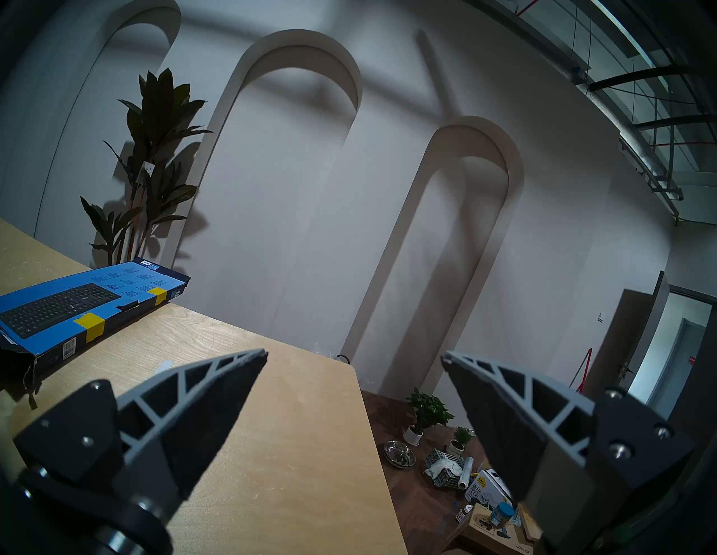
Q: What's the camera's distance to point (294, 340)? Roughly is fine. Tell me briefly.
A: Approximately 6ft.
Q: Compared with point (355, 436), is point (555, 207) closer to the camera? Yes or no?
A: no
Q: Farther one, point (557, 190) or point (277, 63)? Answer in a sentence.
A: Point (557, 190) is further away.
